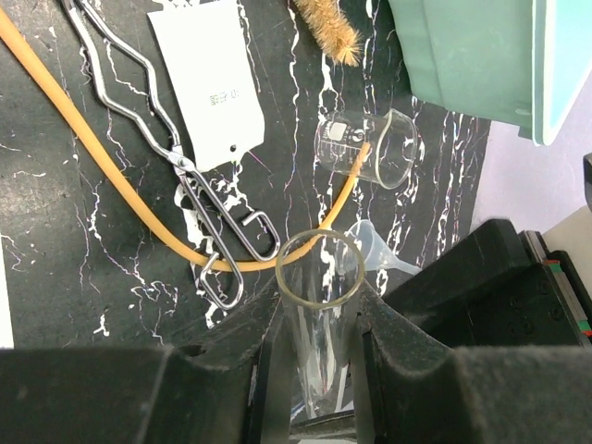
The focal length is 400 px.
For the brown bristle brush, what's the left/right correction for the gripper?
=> right: 9 millimetres
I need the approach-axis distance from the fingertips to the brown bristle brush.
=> about 214 millimetres
